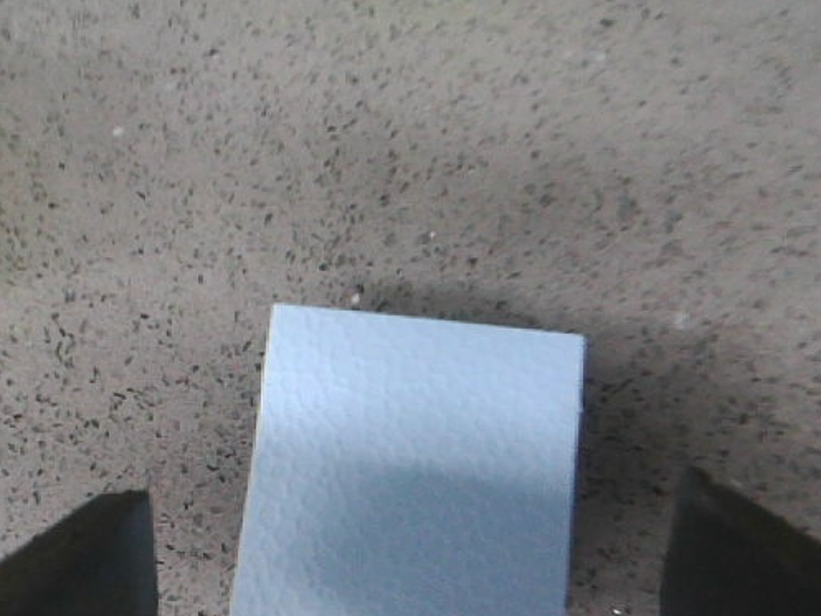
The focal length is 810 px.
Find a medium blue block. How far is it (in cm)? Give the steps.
Location: (408, 479)
Endpoints: (249, 467), (574, 502)
Apparent size = √((574 - 249)² + (502 - 467)²) = 327 px
Actual size ≈ 6.0 cm
Distance = focal length · actual size / apparent size = 810 · 6.0 / 327 = 14.9 cm
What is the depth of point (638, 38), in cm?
22.8
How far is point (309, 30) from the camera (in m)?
0.235
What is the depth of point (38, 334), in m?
0.224
